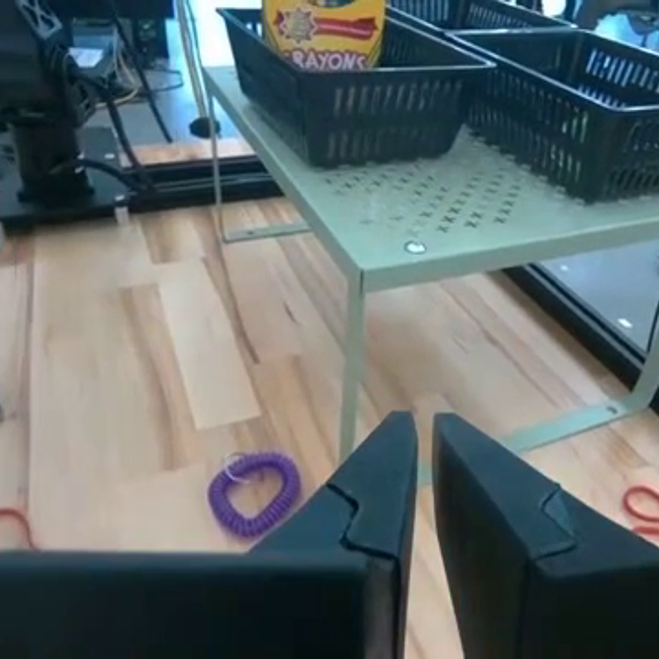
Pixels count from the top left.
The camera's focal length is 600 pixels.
Is moving up or moving down in the wrist cam view what aims the gripper at the purple coil located at (253, 464)? Use a full sentence. -> To face the purple coil located at (253, 464) head-on, the arm should shift in its camera frame down.
What direction, left or right, puts the gripper in line with the purple coil located at (253, 464)? Use a full sentence. -> The side of the gripper that the purple coil located at (253, 464) is on is the left.
Tell me the distance from the camera to the purple coil located at (253, 464). Use a full sentence. -> Seen from the camera, the purple coil located at (253, 464) lies at a depth of 13.4 inches.
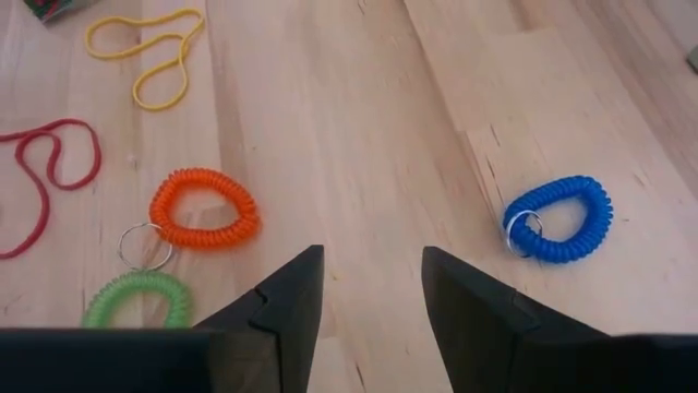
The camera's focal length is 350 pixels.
What direction, left or right, puts the gripper in line with the orange coil located at (197, 178)? Use a full sentence. -> The side of the gripper that the orange coil located at (197, 178) is on is the left.
Tell me the distance from the camera to the blue coil located at (580, 187). Use a full sentence. -> Seen from the camera, the blue coil located at (580, 187) lies at a depth of 7.2 inches.
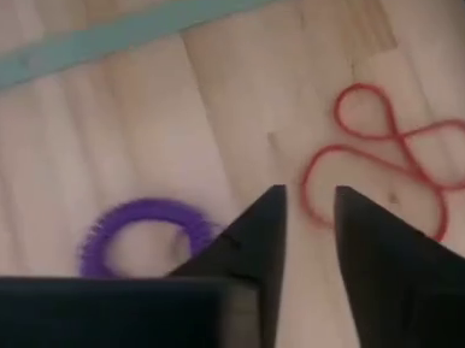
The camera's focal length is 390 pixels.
What direction, left or right, puts the gripper in line with the purple coil located at (147, 208)? Use a full sentence. -> The side of the gripper that the purple coil located at (147, 208) is on is the left.
Tell me the distance from the camera to the purple coil located at (147, 208). Use a full sentence. -> Seen from the camera, the purple coil located at (147, 208) lies at a depth of 6.3 inches.
